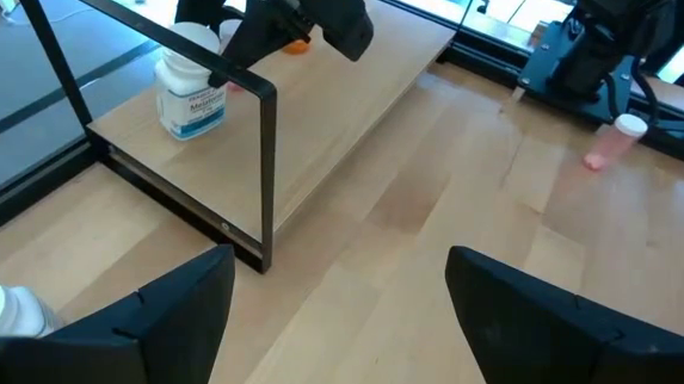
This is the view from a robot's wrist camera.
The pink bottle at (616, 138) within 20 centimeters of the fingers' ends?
No
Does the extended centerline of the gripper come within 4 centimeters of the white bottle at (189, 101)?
No
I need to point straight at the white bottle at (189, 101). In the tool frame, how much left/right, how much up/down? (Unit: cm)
10.0 centimeters to the left, then 2.6 centimeters up
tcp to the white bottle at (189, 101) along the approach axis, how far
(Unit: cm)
20.6 centimeters
